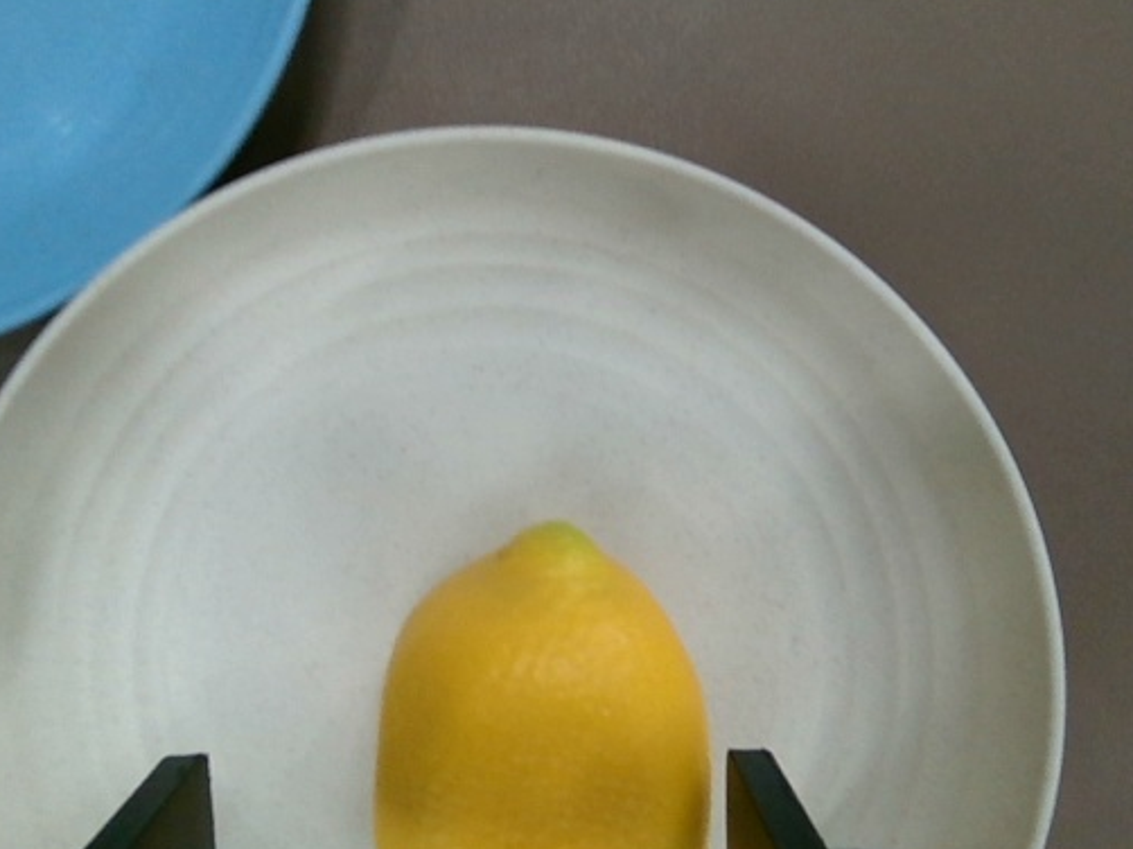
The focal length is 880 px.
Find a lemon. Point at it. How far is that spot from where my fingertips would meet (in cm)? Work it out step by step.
Where the fingertips would meet: pixel (469, 766), depth: about 16.4 cm
Lemon: pixel (545, 773), depth: about 15.8 cm
Forward = object depth - fingertip depth = 15.8 - 16.4 = -0.6 cm
Right of the fingertips: about 1.4 cm
Down from the fingertips: about -0.1 cm
Total distance = sqrt(forward^2 + right^2 + down^2) = sqrt((-0.6)^2 + 1.4^2 + (-0.1)^2) = 1.5 cm
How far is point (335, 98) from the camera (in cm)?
18.9
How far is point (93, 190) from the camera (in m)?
0.18
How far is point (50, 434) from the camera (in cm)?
16.6
